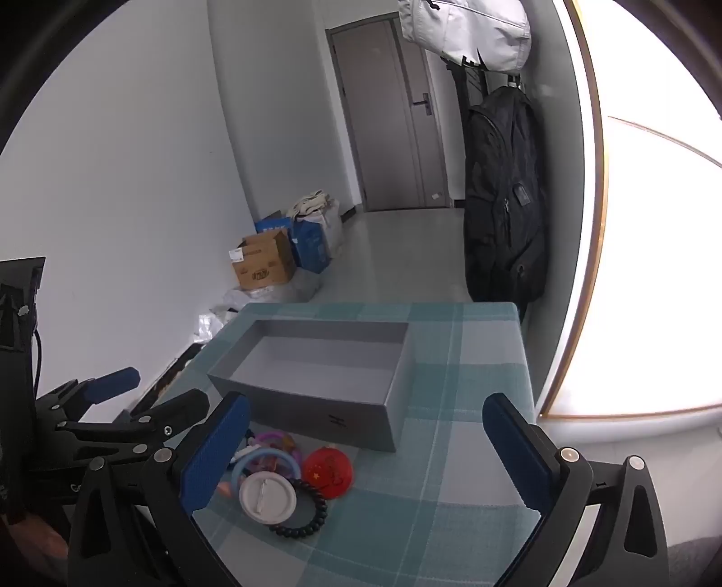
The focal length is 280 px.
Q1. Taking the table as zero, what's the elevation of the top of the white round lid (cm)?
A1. 3.2

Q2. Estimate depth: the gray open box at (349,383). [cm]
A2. 28.4

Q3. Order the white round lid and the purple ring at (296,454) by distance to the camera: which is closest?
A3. white round lid

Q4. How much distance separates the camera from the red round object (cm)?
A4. 19.0

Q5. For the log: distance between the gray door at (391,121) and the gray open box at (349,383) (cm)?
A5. 251.6

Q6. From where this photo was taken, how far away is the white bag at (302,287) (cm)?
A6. 128.6

